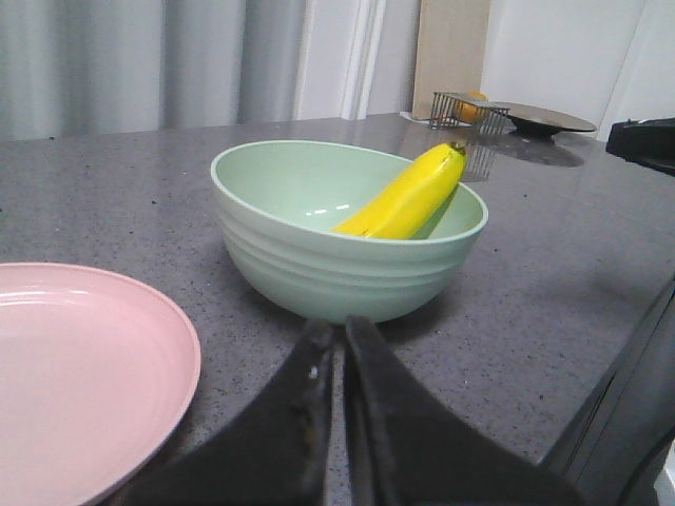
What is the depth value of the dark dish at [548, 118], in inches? Around 47.6 inches.
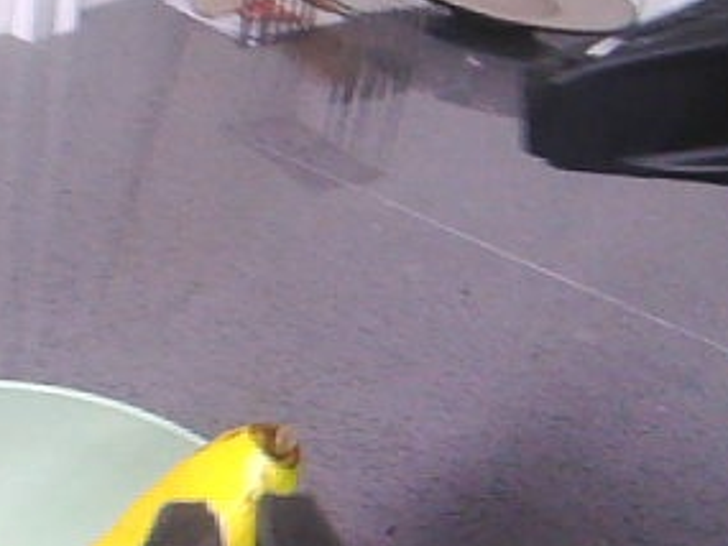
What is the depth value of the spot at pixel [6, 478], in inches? Around 16.9 inches.
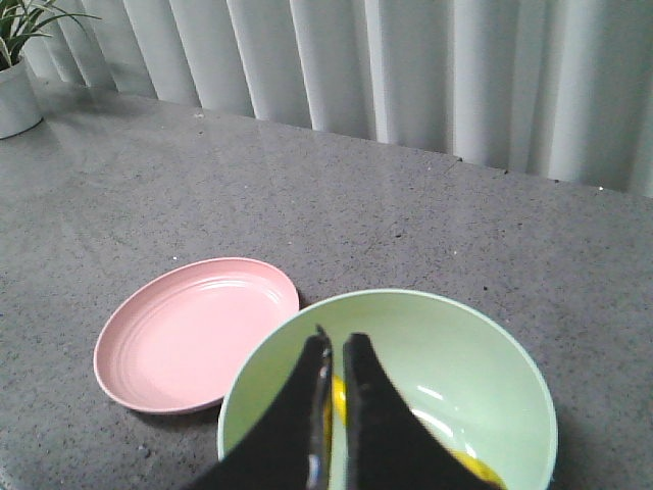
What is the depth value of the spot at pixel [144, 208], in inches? Around 29.2 inches.
